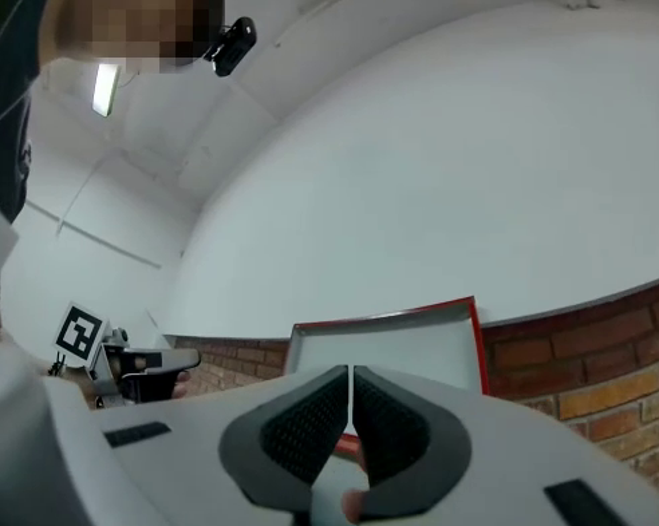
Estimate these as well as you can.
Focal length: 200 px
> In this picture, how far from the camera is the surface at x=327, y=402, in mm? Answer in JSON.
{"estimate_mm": 83}
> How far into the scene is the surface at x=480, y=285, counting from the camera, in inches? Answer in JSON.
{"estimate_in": 9.9}
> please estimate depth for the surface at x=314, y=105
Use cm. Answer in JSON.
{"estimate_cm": 117.3}
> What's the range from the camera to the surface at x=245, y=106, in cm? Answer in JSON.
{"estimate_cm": 135.9}
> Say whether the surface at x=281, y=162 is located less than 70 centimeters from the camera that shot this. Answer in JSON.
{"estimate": false}
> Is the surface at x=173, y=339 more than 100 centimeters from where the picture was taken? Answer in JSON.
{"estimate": true}
